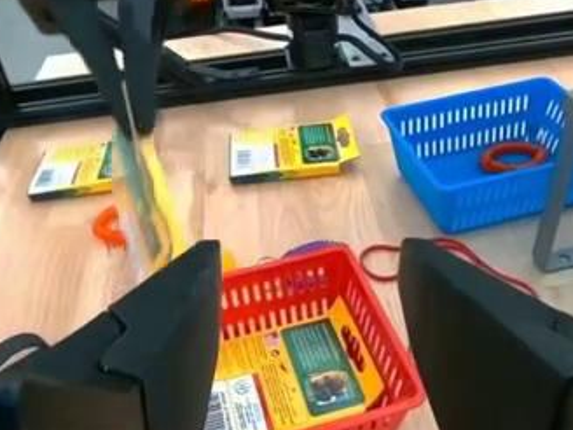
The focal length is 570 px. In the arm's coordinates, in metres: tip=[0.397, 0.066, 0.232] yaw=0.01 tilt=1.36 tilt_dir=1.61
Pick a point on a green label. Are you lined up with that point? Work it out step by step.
Green label: at (329, 388)
Spot straight below the gripper: below the image
Error right in the image ~ -0.001 m
Error up in the image ~ 0.121 m
Image right, in the arm's axes = (cos(yaw), sin(yaw)) = (cos(0.01), sin(0.01)) = (1.000, 0.010)
Image up, in the arm's axes = (-sin(yaw), cos(yaw)) = (-0.010, 1.000)
Move = error right * image right + error up * image up = -0.001 * (1.000, 0.010) + 0.121 * (-0.010, 1.000) = (-0.002, 0.121) m
Goal = tip + move = (0.397, 0.066) + (-0.002, 0.121) = (0.395, 0.187) m
Length of the move = sqrt((-0.002)**2 + 0.121**2) = 0.121 m
Lined up (within 0.02 m)? 0.121 >= 0.02, so no
